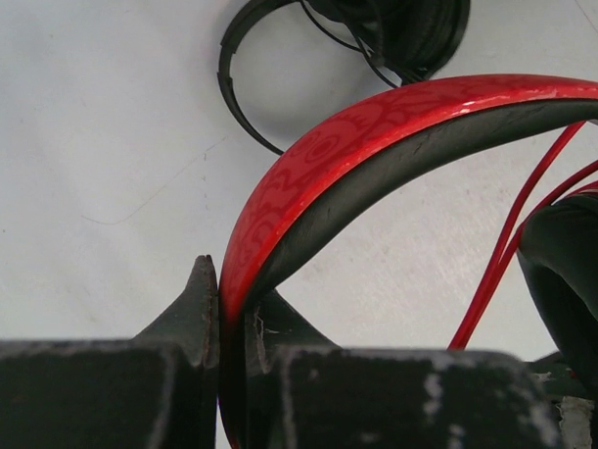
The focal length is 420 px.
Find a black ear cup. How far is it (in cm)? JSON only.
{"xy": [585, 248], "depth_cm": 12.1}
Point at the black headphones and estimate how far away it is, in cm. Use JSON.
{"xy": [404, 15], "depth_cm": 28.2}
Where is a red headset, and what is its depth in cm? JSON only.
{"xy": [424, 124], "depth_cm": 8.8}
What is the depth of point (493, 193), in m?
0.345
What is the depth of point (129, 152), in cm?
39.5
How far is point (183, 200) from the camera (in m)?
0.394
